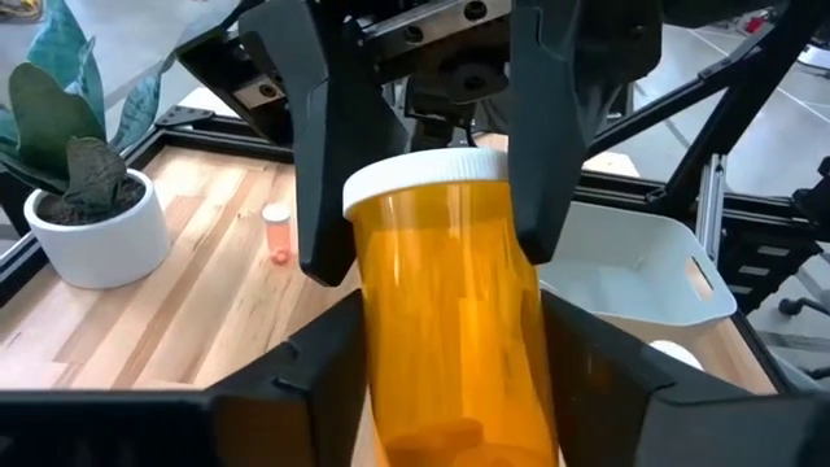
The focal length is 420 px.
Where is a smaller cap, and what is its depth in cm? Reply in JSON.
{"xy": [275, 212], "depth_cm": 41.5}
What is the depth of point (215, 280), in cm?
41.8
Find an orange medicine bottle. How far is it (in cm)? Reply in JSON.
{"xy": [459, 378], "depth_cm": 7.7}
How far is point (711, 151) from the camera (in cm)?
54.1
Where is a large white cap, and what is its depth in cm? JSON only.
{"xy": [454, 164], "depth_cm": 8.3}
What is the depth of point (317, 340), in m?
0.074
